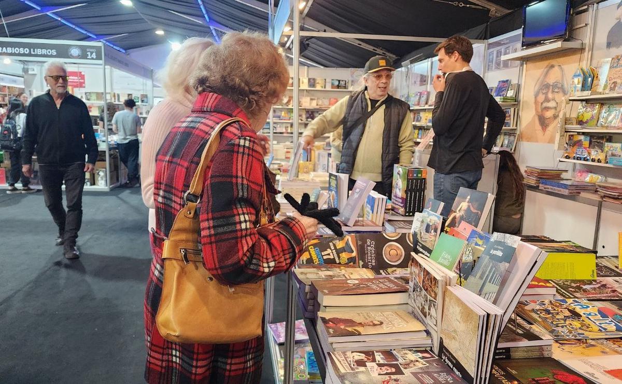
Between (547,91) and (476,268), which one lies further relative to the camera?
(547,91)

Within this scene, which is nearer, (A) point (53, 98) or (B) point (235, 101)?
(B) point (235, 101)

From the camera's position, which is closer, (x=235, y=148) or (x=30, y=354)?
(x=235, y=148)

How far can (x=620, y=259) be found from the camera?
1.59 meters

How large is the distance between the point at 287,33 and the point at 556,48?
102 inches

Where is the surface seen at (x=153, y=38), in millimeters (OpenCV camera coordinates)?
(-5888, -5734, 16250)

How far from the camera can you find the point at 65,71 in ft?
12.8

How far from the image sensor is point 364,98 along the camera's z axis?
3.14 meters

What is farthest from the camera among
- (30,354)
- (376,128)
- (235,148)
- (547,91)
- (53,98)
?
(547,91)

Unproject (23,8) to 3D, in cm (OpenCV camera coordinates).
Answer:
(-640, -409, 969)

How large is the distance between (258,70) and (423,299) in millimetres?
701

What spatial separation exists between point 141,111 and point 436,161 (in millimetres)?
13351

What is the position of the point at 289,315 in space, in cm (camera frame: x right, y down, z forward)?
(-8, 44, 157)

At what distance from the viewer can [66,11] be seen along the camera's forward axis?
10.5 meters

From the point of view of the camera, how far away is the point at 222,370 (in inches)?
45.8

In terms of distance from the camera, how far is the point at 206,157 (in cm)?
96

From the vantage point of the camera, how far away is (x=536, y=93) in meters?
4.83

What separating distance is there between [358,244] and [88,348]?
189 centimetres

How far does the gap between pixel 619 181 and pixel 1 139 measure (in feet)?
29.1

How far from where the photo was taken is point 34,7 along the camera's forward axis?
386 inches

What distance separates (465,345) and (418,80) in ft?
25.1

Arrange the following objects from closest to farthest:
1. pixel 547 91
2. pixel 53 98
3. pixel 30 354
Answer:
pixel 30 354 < pixel 53 98 < pixel 547 91

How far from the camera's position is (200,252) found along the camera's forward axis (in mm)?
1002
